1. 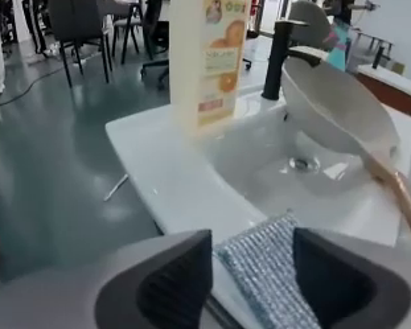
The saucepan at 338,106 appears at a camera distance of 44.5 centimetres.
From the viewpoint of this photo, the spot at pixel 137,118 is 33.7 centimetres away.
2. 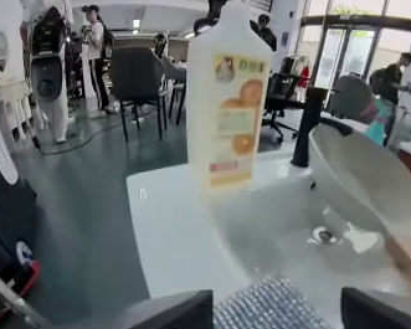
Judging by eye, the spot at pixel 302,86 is 448.6 centimetres from the camera.
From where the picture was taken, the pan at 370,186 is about 34.1 centimetres away.
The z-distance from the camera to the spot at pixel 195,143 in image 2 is 27.3 centimetres.
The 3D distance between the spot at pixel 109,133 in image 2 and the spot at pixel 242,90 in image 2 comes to 228.0 centimetres.
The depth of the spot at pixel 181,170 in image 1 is 26.2 centimetres.
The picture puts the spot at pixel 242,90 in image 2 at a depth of 23.2 centimetres.
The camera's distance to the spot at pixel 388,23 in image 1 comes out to 193.5 centimetres.
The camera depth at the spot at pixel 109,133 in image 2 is 219.9 centimetres.
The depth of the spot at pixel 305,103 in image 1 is 29.0 centimetres.
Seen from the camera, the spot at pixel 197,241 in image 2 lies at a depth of 22.3 centimetres.
